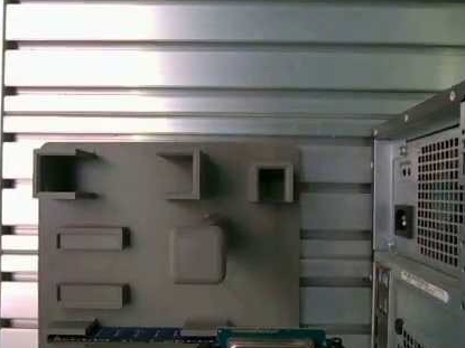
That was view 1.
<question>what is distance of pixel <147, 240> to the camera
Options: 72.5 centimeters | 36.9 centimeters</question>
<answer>36.9 centimeters</answer>
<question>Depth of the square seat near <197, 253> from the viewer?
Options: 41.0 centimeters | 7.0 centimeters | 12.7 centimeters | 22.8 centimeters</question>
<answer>22.8 centimeters</answer>
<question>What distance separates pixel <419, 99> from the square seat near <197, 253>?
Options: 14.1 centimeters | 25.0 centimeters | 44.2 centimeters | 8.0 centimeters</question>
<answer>25.0 centimeters</answer>
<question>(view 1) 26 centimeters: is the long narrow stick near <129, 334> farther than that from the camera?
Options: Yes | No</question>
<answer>Yes</answer>
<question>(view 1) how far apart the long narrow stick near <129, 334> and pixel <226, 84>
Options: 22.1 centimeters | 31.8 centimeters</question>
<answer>22.1 centimeters</answer>
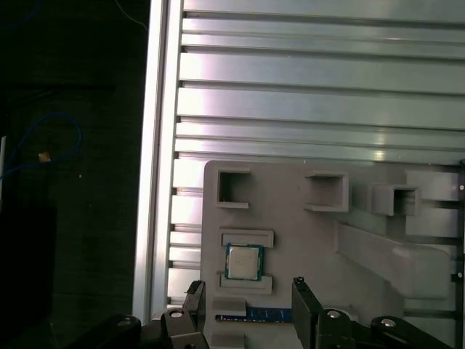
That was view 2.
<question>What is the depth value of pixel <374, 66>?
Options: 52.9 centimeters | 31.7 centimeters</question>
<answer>31.7 centimeters</answer>
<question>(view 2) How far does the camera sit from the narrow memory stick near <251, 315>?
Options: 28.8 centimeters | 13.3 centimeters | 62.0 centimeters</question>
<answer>28.8 centimeters</answer>
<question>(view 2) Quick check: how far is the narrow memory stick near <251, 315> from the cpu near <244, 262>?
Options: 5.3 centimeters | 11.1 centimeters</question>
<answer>5.3 centimeters</answer>
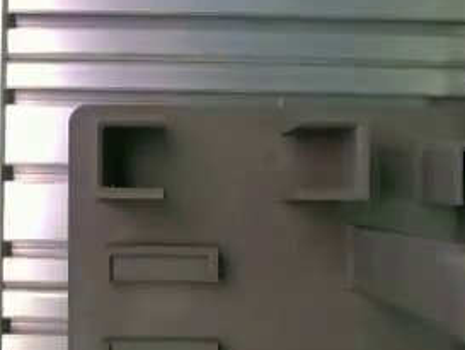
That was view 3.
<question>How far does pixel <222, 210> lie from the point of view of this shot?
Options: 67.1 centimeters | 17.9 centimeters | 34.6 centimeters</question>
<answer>34.6 centimeters</answer>
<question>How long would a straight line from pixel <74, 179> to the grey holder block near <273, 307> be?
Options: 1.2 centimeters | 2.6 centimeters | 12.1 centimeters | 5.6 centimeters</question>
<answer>12.1 centimeters</answer>
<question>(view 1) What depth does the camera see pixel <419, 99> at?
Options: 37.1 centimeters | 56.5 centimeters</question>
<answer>37.1 centimeters</answer>
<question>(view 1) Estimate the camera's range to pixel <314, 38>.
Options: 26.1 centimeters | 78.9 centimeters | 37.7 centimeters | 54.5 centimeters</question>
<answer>37.7 centimeters</answer>
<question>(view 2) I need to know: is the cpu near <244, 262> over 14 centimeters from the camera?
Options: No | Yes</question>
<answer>Yes</answer>
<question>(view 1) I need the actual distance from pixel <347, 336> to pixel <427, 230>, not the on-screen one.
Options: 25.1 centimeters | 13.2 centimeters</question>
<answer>13.2 centimeters</answer>
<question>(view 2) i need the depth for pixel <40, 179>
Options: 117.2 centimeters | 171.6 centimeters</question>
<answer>117.2 centimeters</answer>
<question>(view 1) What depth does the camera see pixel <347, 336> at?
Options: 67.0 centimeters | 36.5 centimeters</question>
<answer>36.5 centimeters</answer>
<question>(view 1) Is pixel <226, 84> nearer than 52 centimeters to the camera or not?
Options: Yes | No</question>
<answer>Yes</answer>
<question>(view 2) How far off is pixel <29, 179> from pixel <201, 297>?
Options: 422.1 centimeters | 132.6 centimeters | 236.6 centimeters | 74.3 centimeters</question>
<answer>132.6 centimeters</answer>
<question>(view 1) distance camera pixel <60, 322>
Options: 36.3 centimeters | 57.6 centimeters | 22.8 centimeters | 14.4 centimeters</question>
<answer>36.3 centimeters</answer>
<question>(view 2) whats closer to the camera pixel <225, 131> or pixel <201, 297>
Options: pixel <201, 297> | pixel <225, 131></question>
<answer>pixel <201, 297></answer>
